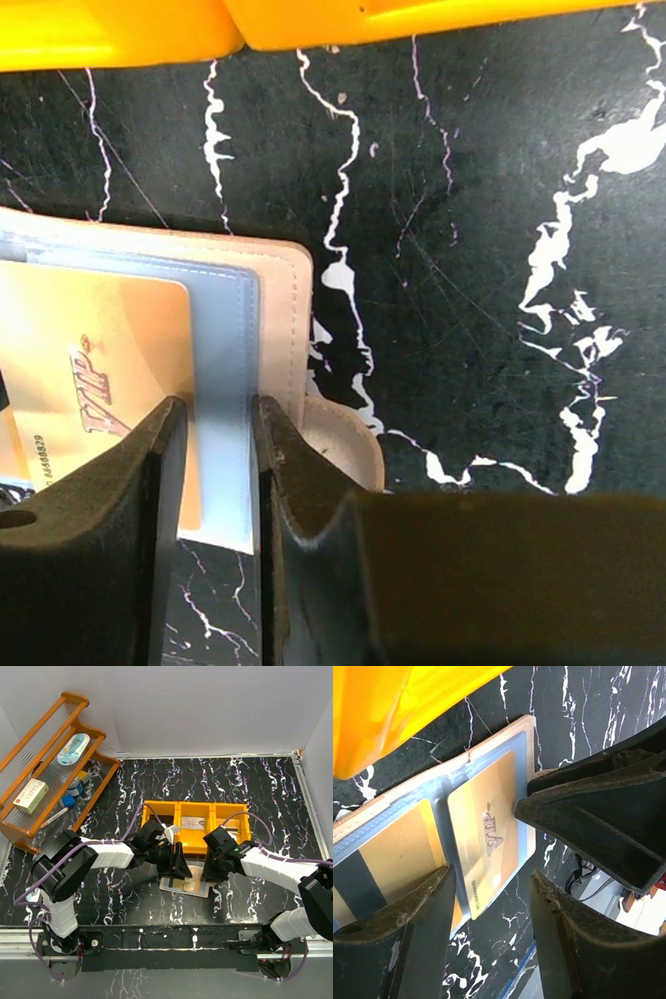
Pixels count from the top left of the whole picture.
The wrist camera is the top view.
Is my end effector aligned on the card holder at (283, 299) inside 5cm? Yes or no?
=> Yes
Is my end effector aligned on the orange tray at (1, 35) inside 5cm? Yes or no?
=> No
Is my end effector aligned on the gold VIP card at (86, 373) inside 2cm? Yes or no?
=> No
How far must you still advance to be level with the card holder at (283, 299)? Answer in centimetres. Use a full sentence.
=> For the fingertips to be even with the card holder at (283, 299), the arm must advance 0.9cm.
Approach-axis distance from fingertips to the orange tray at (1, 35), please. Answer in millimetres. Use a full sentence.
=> The approach-axis offset between the TCP and the orange tray at (1, 35) is 6mm.
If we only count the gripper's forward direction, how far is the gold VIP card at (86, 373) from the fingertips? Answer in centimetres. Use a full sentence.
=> To be level with the gold VIP card at (86, 373), the gripper must still advance 1.2cm.
